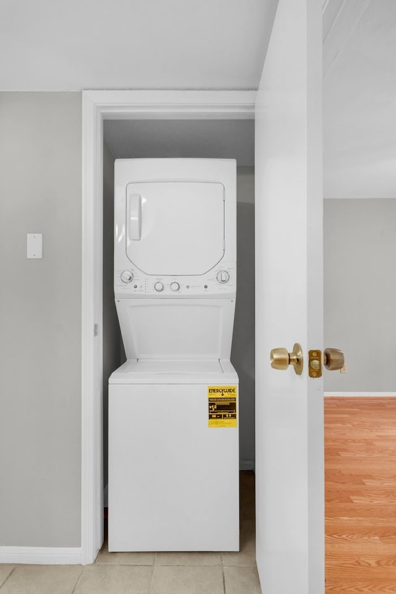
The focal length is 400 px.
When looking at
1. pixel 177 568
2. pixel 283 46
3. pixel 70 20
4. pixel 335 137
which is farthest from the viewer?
pixel 335 137

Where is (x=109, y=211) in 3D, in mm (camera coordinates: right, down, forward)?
(-572, -552, 2617)

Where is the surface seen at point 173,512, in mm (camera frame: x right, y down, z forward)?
(-115, 1014, 1898)

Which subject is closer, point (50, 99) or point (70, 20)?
point (70, 20)

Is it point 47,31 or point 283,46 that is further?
point 47,31

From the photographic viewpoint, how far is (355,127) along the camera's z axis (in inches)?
111

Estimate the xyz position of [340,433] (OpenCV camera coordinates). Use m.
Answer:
(1.28, 1.23, 3.63)

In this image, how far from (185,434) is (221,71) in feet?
5.42

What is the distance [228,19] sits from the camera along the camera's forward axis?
4.68 feet

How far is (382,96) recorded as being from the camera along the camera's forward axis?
238 cm

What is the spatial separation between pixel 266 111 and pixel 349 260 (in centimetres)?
380

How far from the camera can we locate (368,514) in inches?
89.9

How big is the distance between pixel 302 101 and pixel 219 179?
50.6 inches

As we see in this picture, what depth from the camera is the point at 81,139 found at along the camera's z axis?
6.29ft

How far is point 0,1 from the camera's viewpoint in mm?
1333

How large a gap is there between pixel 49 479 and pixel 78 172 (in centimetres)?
146

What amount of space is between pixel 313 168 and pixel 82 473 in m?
1.69

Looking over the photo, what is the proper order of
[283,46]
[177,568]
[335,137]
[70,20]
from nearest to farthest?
1. [283,46]
2. [70,20]
3. [177,568]
4. [335,137]

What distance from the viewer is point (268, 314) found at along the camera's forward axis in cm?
143

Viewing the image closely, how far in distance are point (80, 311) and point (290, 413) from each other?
3.94ft

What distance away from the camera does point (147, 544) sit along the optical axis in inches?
74.8

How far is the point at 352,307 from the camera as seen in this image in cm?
488

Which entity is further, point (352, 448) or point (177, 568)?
point (352, 448)
